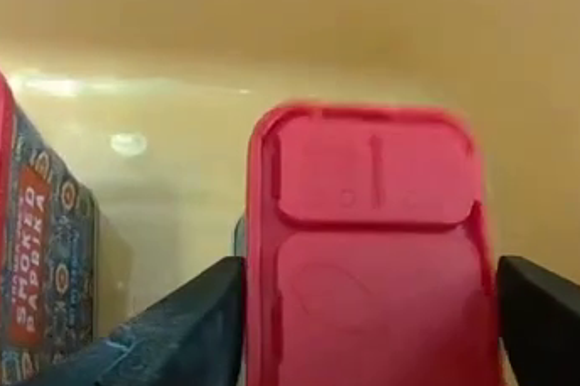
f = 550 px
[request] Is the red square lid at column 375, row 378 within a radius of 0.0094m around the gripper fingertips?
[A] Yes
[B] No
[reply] [B] No
